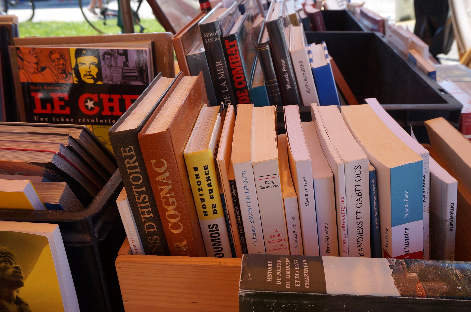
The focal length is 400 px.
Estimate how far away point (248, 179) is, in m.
0.575
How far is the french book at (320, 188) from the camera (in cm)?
58.2
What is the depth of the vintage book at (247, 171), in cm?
58.6
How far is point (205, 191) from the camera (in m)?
0.563
